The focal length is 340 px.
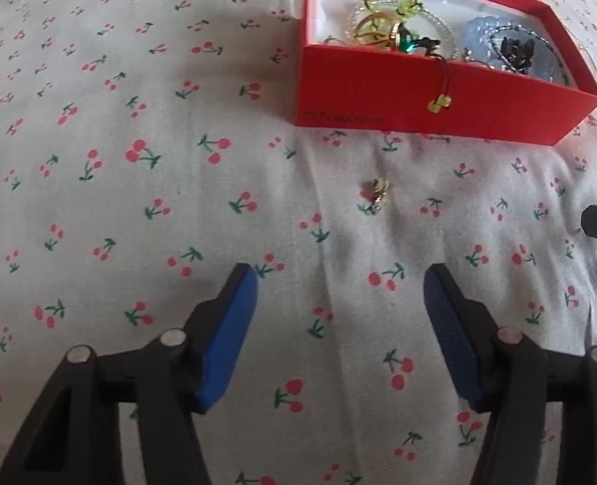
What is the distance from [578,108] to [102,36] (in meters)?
0.309

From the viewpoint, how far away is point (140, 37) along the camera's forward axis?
0.563 feet

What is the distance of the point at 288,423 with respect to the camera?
0.121 meters

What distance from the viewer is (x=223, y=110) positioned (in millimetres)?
158

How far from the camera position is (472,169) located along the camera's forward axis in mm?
162

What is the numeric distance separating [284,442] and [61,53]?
0.865 feet

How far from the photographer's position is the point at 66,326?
0.123 metres

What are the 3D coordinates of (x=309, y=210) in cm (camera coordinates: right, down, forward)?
(0.5, -1.4, 14.8)

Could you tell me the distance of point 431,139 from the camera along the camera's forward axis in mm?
169

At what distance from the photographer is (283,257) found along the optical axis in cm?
14.1

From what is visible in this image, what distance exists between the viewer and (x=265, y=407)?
12.3 centimetres

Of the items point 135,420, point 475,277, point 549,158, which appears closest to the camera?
point 135,420

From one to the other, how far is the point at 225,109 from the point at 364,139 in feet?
0.239

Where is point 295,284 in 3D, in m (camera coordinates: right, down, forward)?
(-0.001, 0.017, 0.139)

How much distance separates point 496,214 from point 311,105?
0.110 meters

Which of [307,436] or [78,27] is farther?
[78,27]

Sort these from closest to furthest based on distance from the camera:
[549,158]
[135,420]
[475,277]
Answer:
[135,420], [475,277], [549,158]

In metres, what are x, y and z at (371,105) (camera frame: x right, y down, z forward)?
(0.034, -0.065, 0.149)

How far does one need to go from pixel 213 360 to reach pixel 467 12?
223 millimetres

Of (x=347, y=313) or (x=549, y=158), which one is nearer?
(x=347, y=313)

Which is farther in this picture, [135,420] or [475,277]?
[475,277]

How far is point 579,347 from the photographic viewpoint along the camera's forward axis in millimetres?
128

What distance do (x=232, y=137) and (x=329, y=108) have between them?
49 mm
